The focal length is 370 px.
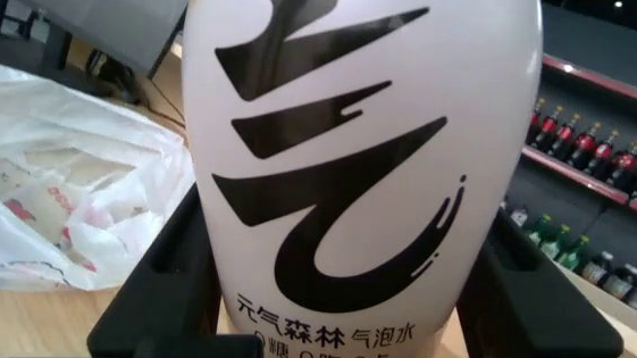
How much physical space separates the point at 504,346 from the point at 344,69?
6.1 cm

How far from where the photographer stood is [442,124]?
60mm

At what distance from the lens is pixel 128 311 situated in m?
0.068

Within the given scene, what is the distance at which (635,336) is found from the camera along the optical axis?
354 millimetres

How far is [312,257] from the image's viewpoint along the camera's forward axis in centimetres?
6.9

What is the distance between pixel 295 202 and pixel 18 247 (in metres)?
0.310

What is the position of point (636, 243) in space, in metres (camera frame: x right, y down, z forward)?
(1.412, 0.288, 1.686)

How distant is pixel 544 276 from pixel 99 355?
0.283 feet

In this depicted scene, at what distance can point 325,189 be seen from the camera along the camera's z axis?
63 mm

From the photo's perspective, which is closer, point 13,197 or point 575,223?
point 13,197

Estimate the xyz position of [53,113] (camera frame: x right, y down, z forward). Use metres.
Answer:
(-0.343, -0.085, 0.462)

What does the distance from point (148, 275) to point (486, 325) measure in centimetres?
7.2

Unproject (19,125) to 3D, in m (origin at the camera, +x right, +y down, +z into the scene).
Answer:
(-0.374, -0.067, 0.445)

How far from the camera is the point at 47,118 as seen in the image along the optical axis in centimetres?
46.3

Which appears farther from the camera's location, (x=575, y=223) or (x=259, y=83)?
(x=575, y=223)

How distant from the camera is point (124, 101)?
799mm

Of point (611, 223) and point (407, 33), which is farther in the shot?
point (611, 223)

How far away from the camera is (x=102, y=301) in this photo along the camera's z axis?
1.038 ft

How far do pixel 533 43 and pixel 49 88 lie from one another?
540mm

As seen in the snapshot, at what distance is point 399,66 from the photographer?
0.056m

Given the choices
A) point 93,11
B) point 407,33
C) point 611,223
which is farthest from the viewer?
point 611,223

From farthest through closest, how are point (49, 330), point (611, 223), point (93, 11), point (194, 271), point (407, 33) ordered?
point (611, 223)
point (93, 11)
point (49, 330)
point (194, 271)
point (407, 33)
